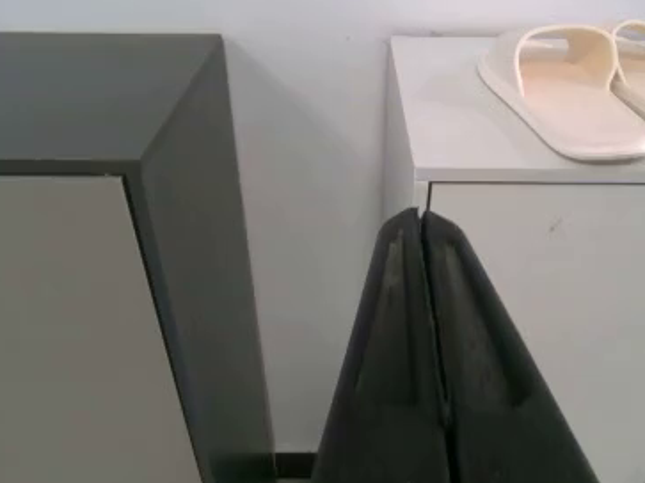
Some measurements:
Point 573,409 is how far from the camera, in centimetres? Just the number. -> 51.4
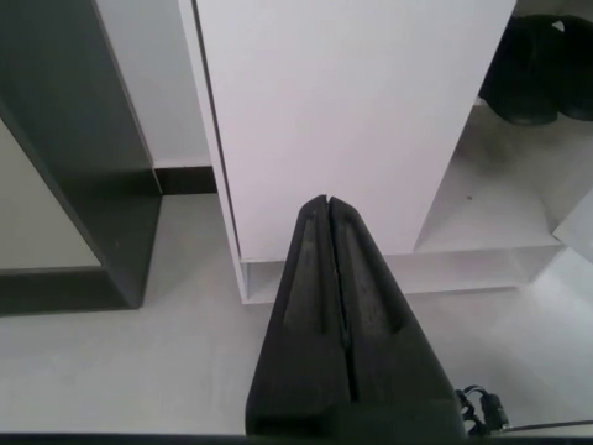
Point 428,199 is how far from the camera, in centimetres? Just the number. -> 51.8
